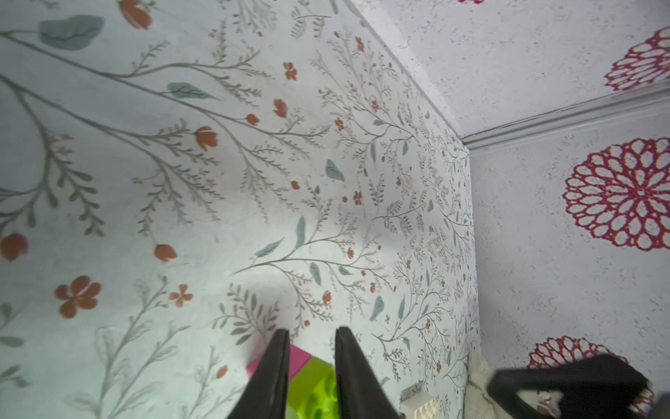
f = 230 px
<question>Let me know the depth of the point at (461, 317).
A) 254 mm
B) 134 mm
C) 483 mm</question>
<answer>C)</answer>
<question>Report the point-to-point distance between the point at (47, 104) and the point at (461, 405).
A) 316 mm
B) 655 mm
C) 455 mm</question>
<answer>B)</answer>
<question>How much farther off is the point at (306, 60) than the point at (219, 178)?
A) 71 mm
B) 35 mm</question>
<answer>A)</answer>
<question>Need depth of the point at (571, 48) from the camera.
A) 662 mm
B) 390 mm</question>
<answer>B)</answer>
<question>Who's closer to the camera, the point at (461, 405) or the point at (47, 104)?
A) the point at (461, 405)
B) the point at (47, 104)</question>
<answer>B)</answer>
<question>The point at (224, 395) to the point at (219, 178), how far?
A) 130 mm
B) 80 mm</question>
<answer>A)</answer>
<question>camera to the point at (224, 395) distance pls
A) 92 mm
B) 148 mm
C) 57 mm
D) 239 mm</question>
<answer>B)</answer>
